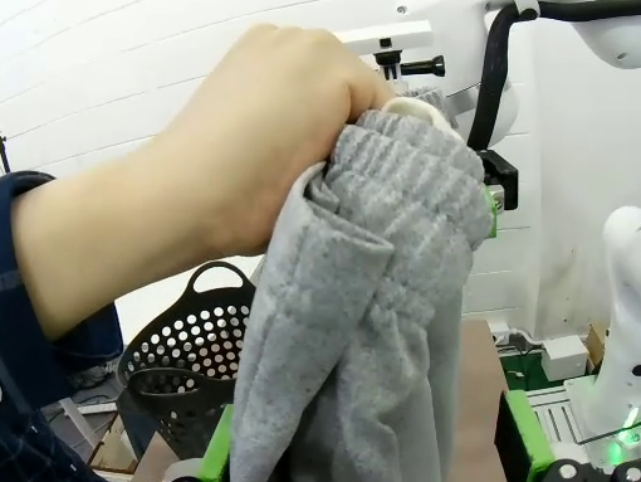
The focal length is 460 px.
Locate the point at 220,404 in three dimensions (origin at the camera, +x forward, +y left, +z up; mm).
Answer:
(498, 117, -190)

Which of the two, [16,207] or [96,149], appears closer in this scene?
[16,207]

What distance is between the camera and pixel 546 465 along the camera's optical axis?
0.321ft

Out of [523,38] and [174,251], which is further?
[523,38]

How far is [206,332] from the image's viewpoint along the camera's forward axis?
2.274 ft

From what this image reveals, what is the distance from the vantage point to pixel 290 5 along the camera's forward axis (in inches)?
58.16

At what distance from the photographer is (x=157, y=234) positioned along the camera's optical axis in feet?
0.469

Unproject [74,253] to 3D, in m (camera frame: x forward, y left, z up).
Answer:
(0.137, 0.082, -0.004)

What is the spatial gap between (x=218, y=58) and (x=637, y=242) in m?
1.487

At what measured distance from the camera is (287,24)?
150.5 cm

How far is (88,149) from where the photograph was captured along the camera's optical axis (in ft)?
5.742

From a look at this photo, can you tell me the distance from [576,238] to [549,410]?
1.077 m

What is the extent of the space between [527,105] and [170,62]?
4.354 feet

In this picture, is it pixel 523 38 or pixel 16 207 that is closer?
pixel 16 207

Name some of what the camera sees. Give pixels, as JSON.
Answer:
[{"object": "pants", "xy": [367, 317]}]

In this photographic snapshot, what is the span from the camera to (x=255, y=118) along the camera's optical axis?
145 mm

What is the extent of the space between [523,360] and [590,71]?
3.654 feet

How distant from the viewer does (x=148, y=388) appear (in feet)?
1.760
